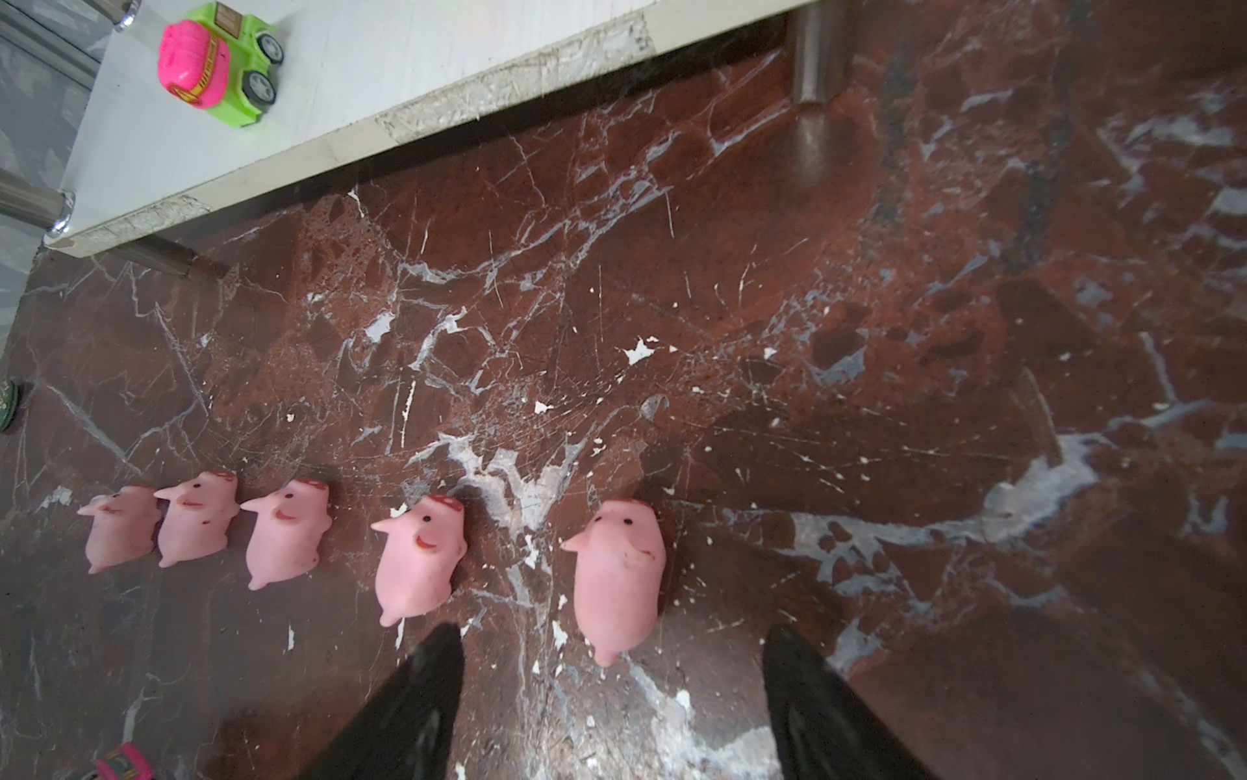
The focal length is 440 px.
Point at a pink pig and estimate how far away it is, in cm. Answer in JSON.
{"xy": [621, 554], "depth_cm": 14.5}
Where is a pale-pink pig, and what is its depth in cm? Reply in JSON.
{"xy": [292, 524], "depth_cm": 21.2}
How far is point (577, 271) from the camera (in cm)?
20.7
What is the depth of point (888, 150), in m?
0.165
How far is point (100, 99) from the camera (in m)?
0.311
